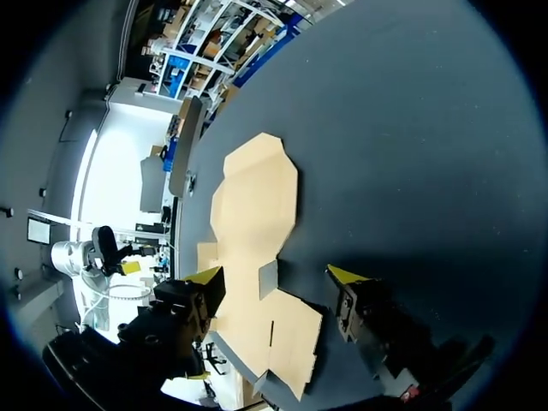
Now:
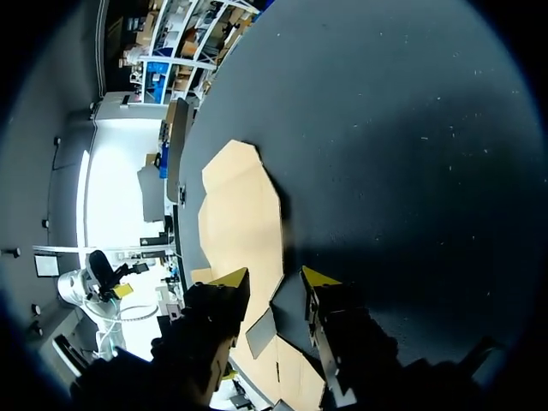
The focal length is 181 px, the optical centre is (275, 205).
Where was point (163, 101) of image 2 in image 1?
[178, 96]
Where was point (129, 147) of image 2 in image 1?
[137, 135]
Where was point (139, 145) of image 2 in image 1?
[146, 135]
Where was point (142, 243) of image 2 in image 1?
[137, 228]
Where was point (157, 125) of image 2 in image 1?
[167, 119]
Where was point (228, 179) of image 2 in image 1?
[250, 165]
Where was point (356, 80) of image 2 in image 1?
[355, 104]
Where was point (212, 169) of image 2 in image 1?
[236, 156]
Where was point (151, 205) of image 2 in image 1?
[149, 196]
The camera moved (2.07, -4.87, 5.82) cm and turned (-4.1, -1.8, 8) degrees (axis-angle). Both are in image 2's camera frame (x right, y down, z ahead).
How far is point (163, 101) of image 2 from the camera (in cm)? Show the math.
Match in image 1: (178, 96)
Lens distortion: too large to triangulate
Estimated depth ≈ 254.4 cm
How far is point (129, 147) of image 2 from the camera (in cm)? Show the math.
Match in image 1: (137, 135)
Lens distortion: too large to triangulate
Estimated depth ≈ 246.1 cm
